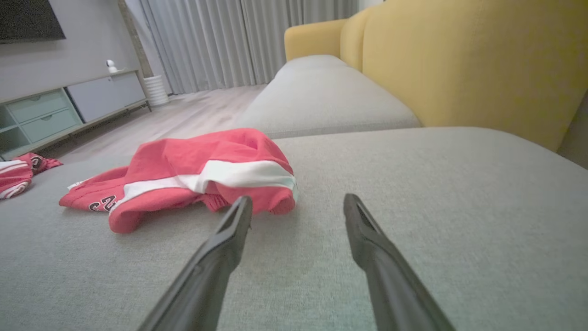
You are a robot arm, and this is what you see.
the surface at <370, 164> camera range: 0.309 m.
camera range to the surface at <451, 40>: 0.486 m.
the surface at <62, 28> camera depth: 2.036 m.
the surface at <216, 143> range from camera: 0.245 m.
